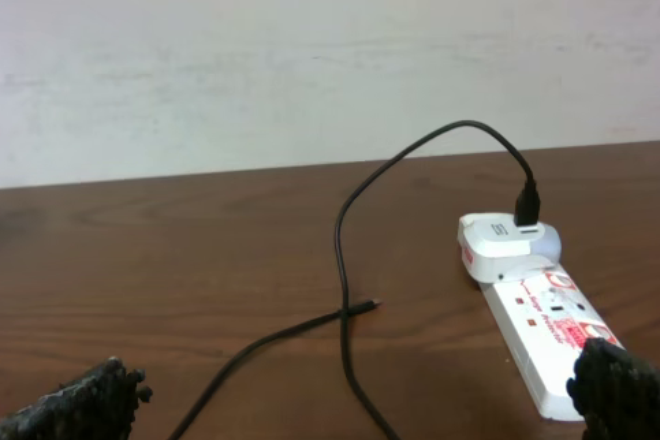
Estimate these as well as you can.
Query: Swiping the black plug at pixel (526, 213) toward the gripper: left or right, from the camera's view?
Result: Left
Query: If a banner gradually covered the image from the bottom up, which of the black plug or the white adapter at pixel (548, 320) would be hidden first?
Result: The white adapter
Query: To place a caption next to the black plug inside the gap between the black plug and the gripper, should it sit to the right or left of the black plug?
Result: Left
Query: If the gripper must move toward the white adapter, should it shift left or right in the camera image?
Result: Right
